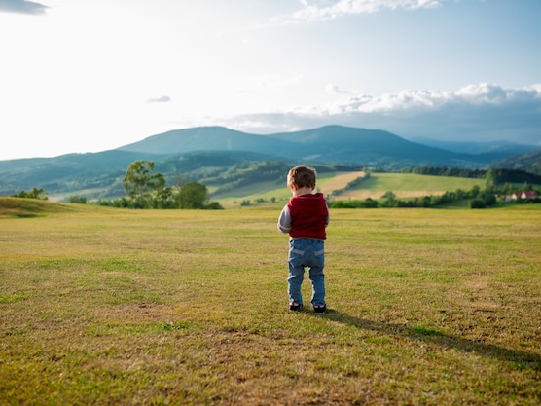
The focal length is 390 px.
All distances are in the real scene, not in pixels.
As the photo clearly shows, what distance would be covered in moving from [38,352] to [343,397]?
4382 millimetres

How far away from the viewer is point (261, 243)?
21.8 metres

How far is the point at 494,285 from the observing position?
1022 centimetres

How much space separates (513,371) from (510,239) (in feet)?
68.9

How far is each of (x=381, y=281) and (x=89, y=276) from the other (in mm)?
8313

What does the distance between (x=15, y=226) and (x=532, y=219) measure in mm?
48620

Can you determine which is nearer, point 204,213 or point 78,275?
point 78,275

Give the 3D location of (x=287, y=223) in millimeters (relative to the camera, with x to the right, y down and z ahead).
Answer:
(357, 432, 8215)

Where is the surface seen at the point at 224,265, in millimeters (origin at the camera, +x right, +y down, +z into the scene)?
(-1608, 2168, 13562)

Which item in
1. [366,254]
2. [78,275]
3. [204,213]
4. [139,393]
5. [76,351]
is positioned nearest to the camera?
[139,393]

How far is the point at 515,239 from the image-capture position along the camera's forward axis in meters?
23.2

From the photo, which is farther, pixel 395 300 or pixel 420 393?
pixel 395 300

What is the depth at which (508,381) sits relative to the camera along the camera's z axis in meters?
5.03

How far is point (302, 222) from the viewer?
816cm

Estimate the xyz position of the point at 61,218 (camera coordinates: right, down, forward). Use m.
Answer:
(-25.98, 1.95, 48.36)

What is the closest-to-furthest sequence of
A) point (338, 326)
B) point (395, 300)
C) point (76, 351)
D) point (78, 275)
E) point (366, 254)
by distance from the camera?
point (76, 351) < point (338, 326) < point (395, 300) < point (78, 275) < point (366, 254)

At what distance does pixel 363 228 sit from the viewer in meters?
32.5

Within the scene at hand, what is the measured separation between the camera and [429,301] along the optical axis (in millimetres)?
8731

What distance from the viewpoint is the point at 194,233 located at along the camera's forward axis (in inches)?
1120

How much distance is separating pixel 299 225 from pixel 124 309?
396 centimetres

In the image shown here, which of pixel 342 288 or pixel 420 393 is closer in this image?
pixel 420 393

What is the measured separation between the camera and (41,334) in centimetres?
639

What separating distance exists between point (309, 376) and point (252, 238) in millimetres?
20312
